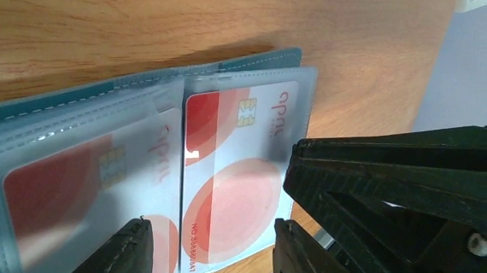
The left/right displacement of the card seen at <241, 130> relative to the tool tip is 1 cm right.
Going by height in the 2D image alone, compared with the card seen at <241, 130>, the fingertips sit lower.
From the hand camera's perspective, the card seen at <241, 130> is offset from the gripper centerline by 1 cm up.
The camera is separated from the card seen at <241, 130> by 13 cm.
